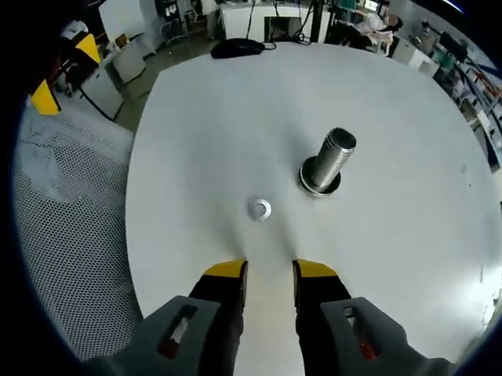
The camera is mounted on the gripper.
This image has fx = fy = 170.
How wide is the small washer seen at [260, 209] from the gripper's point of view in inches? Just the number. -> 0.7
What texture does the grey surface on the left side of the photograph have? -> A fine perforated mesh
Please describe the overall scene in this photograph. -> A white table with a curved edge occupies most of the view, with a few small items resting on it and two gripper fingers reaching in from the bottom. A grey mesh surface is visible to the left of the table. The background appears to be a cluttered workspace with furniture and assorted equipment.
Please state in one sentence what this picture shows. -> The picture shows a two-fingered gripper facing a white table that holds an upright metal bolt-like part and a small ring-shaped piece.
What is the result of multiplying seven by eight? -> Fifty-six
